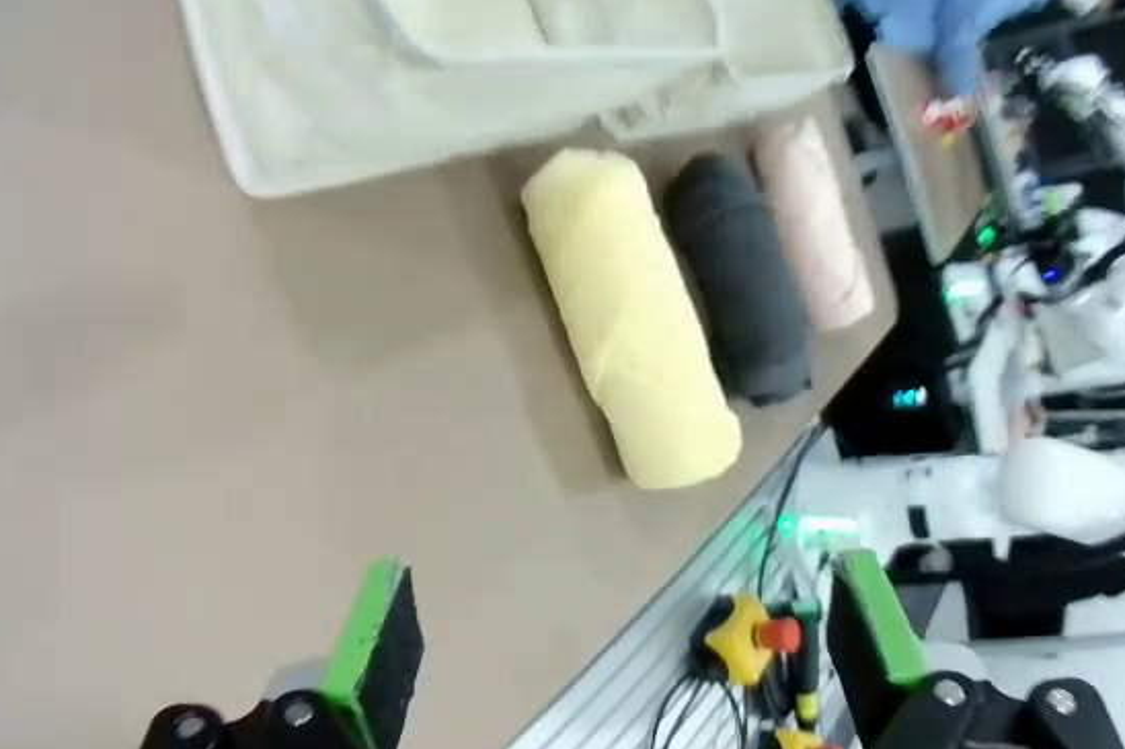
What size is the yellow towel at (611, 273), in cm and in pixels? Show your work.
Actual size ≈ 21.8 cm
Edge pixels: (565, 150), (692, 484)
Size in the image = √((692 - 565)² + (484 - 150)²) = 357 px
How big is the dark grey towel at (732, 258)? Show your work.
Actual size ≈ 20.6 cm
Edge pixels: (697, 159), (783, 401)
Size in the image = √((783 - 697)² + (401 - 159)²) = 257 px
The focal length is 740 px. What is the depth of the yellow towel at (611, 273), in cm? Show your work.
Distance = focal length · actual size / size in the image = 740 · 21.8 / 357 = 45.2 cm
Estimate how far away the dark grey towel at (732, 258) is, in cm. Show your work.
Distance = focal length · actual size / size in the image = 740 · 20.6 / 257 = 59.3 cm
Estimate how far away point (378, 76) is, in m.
0.260
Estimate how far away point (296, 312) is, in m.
0.335
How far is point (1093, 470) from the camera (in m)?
0.731
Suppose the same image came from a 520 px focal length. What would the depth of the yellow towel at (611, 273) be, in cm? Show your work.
Distance = focal length · actual size / size in the image = 520 · 21.8 / 357 = 31.8 cm
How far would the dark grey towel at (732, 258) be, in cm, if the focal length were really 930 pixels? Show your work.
Distance = focal length · actual size / size in the image = 930 · 20.6 / 257 = 74.5 cm
